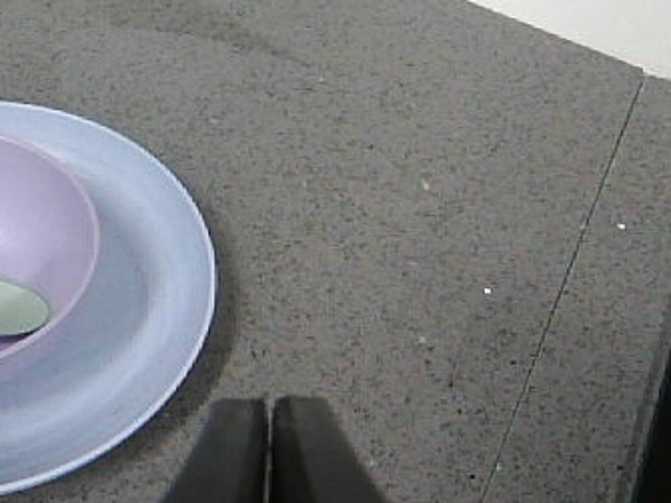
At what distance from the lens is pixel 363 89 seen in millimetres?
611

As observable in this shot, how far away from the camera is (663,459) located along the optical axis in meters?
0.47

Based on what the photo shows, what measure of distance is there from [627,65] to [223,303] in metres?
0.34

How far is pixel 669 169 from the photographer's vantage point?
23.97 inches

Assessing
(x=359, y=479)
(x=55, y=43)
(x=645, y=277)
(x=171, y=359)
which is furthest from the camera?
(x=55, y=43)

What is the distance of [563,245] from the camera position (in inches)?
21.74

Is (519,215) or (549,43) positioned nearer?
(519,215)

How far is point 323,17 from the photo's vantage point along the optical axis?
0.65 meters

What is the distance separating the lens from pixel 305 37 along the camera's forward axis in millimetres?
633

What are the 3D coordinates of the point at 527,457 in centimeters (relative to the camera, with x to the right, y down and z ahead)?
(8.6, 9.2, 45.8)

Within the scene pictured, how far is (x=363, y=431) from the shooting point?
0.45 metres

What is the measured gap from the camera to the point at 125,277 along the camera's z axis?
0.47 metres

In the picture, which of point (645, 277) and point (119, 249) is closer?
point (119, 249)

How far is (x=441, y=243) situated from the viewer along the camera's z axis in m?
0.54

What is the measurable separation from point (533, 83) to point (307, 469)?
0.57 m

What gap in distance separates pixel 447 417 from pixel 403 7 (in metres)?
0.32

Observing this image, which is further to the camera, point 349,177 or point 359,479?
point 349,177

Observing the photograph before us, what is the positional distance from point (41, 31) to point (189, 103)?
106 mm

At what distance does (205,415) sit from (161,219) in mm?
103

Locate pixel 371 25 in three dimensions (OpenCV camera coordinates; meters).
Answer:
(0.024, -0.149, 0.655)

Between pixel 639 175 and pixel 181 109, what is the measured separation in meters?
0.27

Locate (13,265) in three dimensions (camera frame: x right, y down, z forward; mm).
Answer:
(-150, 7, 458)

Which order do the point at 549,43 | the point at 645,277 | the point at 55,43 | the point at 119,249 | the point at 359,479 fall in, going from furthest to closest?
the point at 549,43
the point at 55,43
the point at 645,277
the point at 119,249
the point at 359,479
